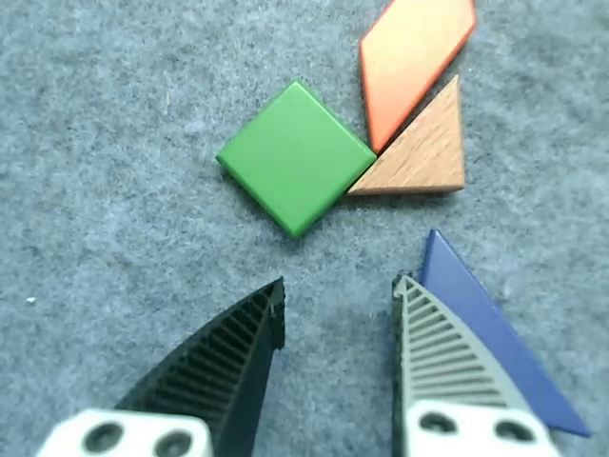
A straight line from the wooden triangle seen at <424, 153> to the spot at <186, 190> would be 7 centimetres long.
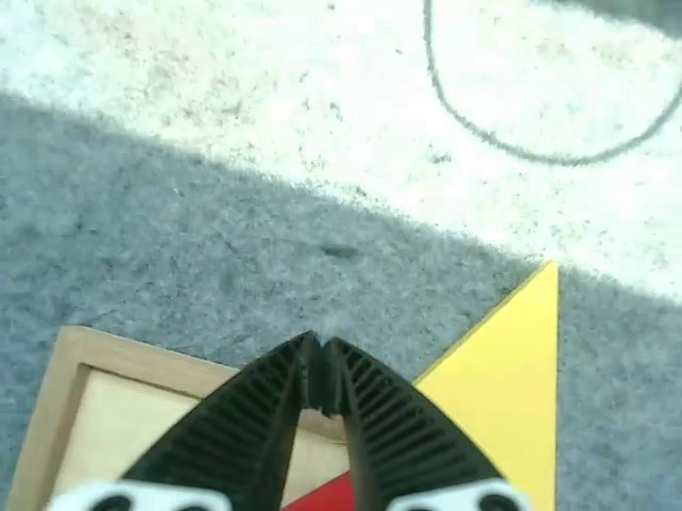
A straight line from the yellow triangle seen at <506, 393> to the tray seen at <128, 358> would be 12 centimetres long.
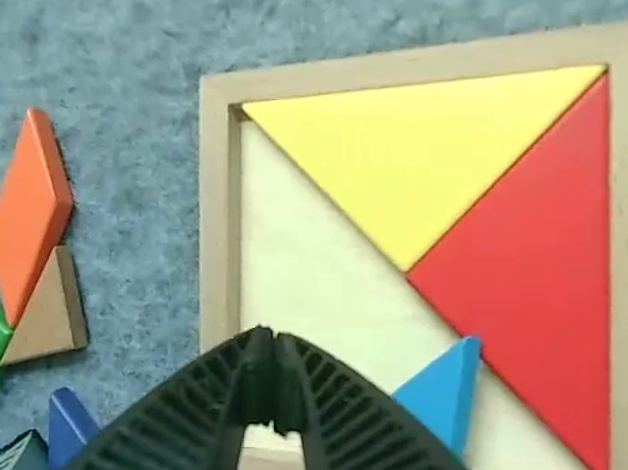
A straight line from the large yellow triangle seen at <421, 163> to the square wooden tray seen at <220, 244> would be 6 centimetres long.
